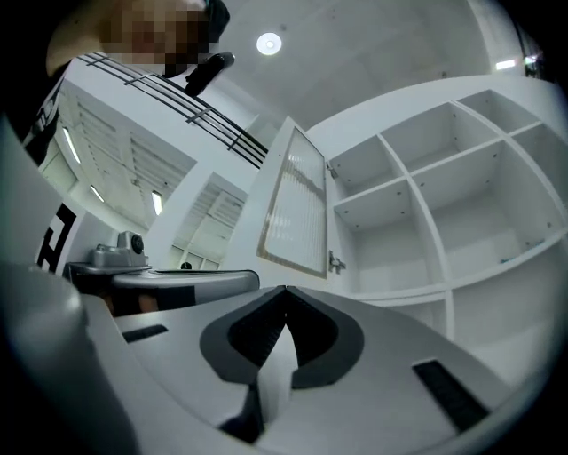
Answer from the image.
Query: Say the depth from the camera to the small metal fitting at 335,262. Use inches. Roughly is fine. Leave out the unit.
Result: 14
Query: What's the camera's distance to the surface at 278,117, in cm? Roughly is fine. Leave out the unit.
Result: 334
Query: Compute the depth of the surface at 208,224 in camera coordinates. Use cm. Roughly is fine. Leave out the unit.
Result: 300
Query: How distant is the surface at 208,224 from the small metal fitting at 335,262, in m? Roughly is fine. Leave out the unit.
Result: 3.31
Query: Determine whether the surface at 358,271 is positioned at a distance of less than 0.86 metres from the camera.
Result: Yes
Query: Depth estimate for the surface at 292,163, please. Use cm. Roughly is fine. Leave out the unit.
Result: 38
